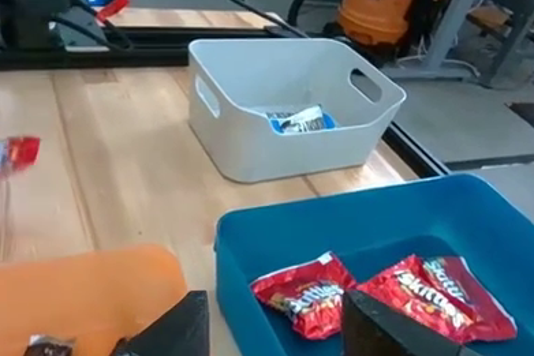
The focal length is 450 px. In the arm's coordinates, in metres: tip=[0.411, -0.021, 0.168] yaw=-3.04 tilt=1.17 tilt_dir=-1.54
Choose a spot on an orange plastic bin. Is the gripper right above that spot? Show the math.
Orange plastic bin: at (15, 303)
Going straight down, the gripper lands: below the image
Gap right in the image ~ -0.123 m
Gap up in the image ~ 0.091 m
Image right, in the arm's axes = (cos(yaw), sin(yaw)) = (cos(-3.04), sin(-3.04)) = (-0.995, -0.101)
Image up, in the arm's axes = (-sin(yaw), cos(yaw)) = (0.101, -0.995)
Move = gap right * image right + gap up * image up = -0.123 * (-0.995, -0.101) + 0.091 * (0.101, -0.995) = (0.132, -0.078) m
Goal = tip + move = (0.411, -0.021) + (0.132, -0.078) = (0.543, -0.099) m
Length of the move = sqrt(0.132**2 + (-0.078)**2) = 0.153 m
Lined up (within 0.02 m)? 0.153 >= 0.02, so no
